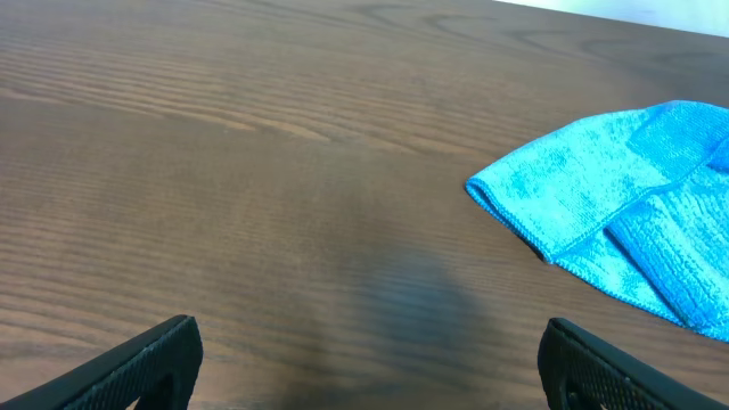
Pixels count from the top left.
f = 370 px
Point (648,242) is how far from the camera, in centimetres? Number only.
25.3
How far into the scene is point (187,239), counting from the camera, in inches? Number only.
9.2
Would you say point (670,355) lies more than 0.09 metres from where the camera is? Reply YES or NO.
YES
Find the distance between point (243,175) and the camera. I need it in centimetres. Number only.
27.2
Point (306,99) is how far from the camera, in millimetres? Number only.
336
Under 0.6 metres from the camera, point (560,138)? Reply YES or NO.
YES
